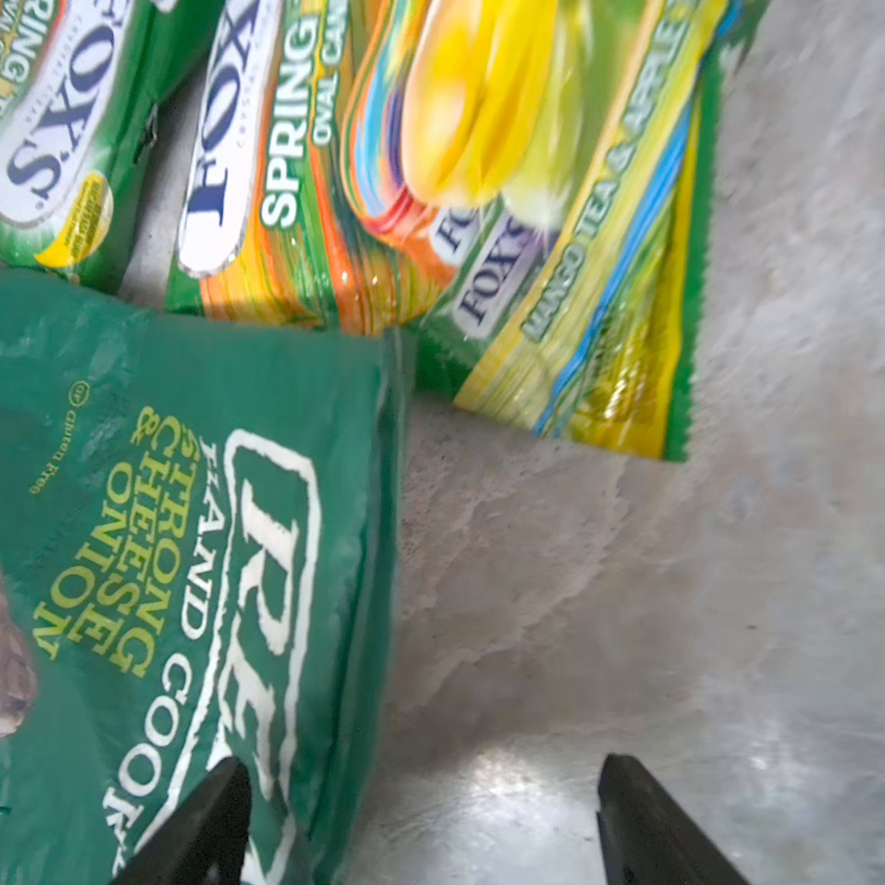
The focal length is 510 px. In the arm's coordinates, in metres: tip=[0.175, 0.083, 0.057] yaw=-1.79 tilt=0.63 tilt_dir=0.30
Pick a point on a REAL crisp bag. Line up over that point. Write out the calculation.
REAL crisp bag: at (72, 556)
Going straight down, the gripper lands at: (480, 700)
Offset right in the picture ≈ -0.114 m
Offset up in the picture ≈ 0.037 m
Picture right, in the arm's axes = (cos(yaw), sin(yaw)) = (cos(-1.79), sin(-1.79)) = (-0.217, -0.976)
Picture up, in the arm's axes = (-sin(yaw), cos(yaw)) = (0.976, -0.217)
Move = offset right × picture right + offset up × picture up = -0.114 × (-0.217, -0.976) + 0.037 × (0.976, -0.217) = (0.061, 0.103) m
Target = tip + move = (0.175, 0.083) + (0.061, 0.103) = (0.236, 0.186) m
Length of the move = √(0.061² + 0.103²) = 0.120 m
Lined up to begin with (within 0.02 m)? 0.120 ≥ 0.02, so no
